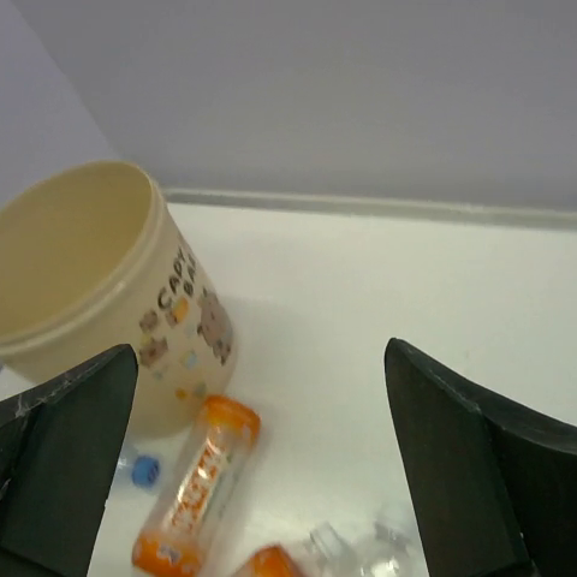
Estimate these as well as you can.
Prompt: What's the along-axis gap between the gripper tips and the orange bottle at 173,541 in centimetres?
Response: 1.8 centimetres

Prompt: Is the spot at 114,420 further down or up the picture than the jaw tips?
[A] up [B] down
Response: [B] down

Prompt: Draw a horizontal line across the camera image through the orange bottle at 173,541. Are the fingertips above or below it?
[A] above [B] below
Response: [A] above

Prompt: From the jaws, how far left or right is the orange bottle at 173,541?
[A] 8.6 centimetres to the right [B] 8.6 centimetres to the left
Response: [B] 8.6 centimetres to the left

